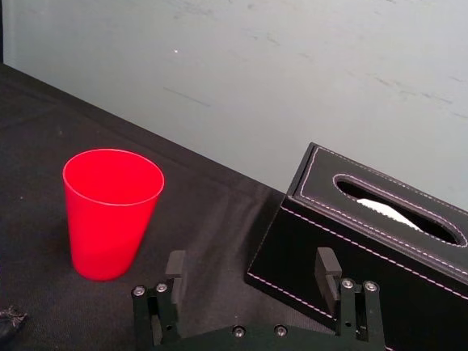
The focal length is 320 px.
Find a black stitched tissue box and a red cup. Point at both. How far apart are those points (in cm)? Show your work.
Black stitched tissue box: at (427, 264), depth ≈ 21.1 cm
Red cup: at (113, 185), depth ≈ 25.1 cm
Offset across the image ≈ 23.0 cm
Depth offset = 25.1 - 21.1 = 4.0 cm
Distance = √(offset across the image² + depth offset²) = √(23.0² + 4.0²) = 23.3 cm
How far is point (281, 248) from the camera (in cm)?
24.5
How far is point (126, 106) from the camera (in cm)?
78.4
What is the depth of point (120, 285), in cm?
23.4
